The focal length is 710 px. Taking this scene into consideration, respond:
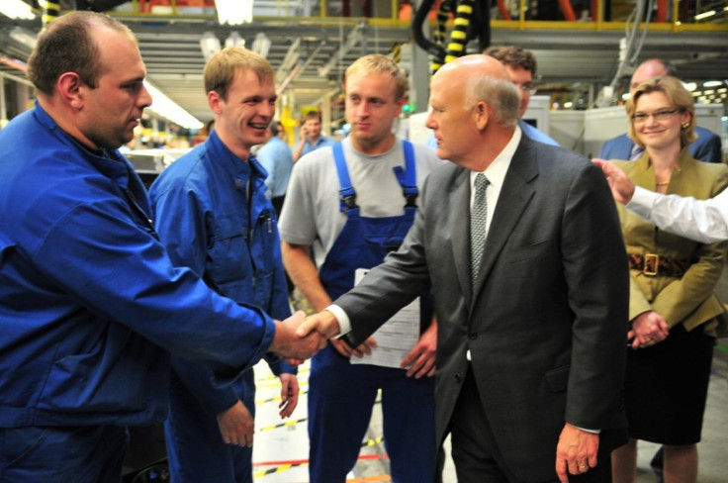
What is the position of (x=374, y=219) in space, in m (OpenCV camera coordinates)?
(0.04, -0.09, 2.96)

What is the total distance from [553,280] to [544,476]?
615 mm

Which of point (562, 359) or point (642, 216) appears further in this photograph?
point (642, 216)

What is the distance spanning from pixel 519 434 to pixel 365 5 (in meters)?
9.22

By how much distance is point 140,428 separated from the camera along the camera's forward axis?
3.15m

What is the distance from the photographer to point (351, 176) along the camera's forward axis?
301cm

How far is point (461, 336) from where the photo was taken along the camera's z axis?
7.45ft

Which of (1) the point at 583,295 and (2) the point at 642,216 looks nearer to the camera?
(1) the point at 583,295

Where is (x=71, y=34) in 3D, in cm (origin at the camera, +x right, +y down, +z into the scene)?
(-77, -55, 186)

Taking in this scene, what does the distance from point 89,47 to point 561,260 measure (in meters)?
1.45

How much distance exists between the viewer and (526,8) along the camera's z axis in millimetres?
12133

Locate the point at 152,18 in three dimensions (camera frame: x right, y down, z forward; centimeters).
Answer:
(-259, -274, 867)

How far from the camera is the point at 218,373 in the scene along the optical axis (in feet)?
7.18

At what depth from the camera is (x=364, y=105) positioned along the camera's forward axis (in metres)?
2.95

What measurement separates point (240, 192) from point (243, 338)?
716 millimetres

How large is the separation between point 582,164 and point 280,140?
7755 mm

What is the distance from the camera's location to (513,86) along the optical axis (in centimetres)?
224

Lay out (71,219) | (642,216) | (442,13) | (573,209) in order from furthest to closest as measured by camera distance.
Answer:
(442,13), (642,216), (573,209), (71,219)

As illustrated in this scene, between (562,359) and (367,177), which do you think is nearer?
(562,359)

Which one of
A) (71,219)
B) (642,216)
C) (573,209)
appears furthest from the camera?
(642,216)

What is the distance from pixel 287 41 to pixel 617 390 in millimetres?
8941

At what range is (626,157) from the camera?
12.9ft

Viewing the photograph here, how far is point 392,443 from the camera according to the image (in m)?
3.06
